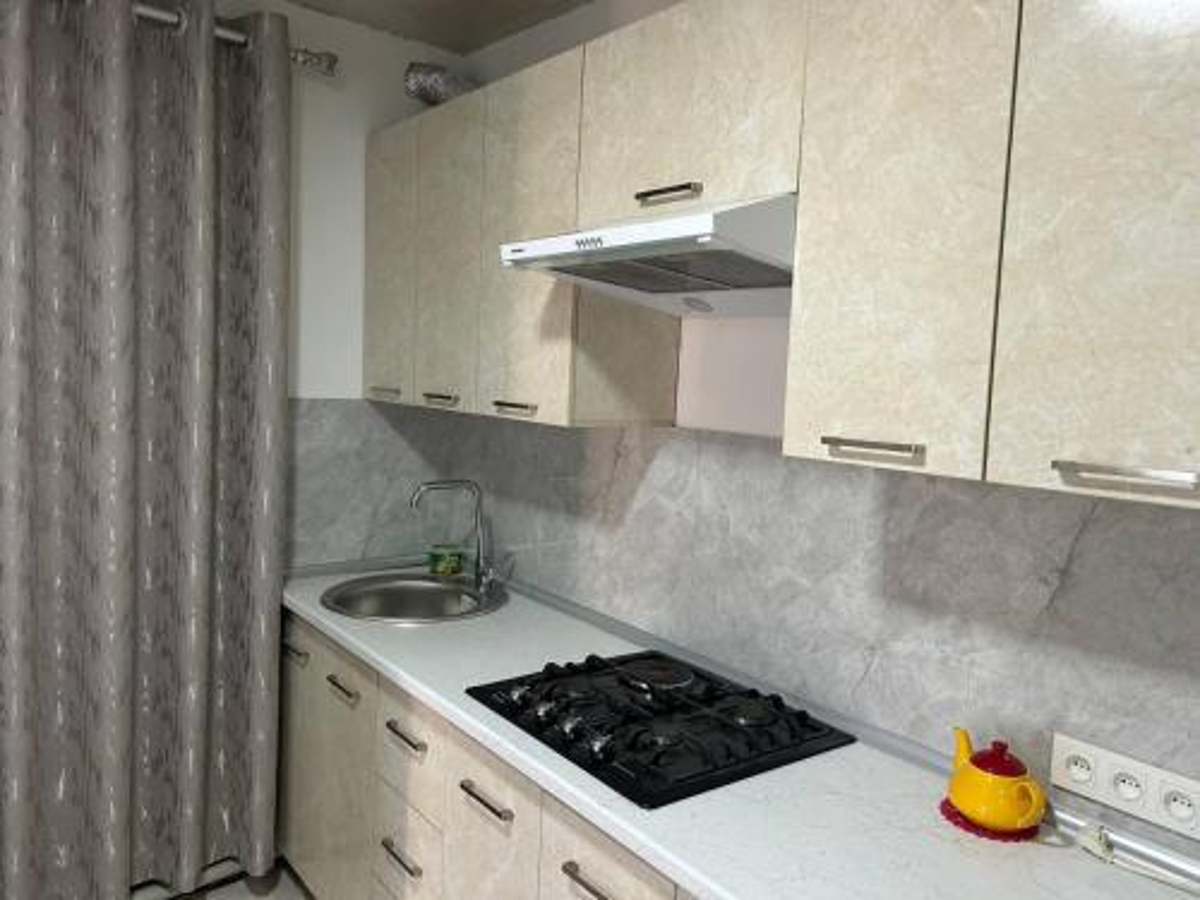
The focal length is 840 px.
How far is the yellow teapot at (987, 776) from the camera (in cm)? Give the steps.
Endpoints: (947, 785), (1048, 804)
Real size ≈ 15.6 cm
Apparent size = √((1048 - 947)² + (804 - 785)²) = 103 px
Depth = focal length · real size / apparent size = 840 · 15.6 / 103 = 127.2 cm
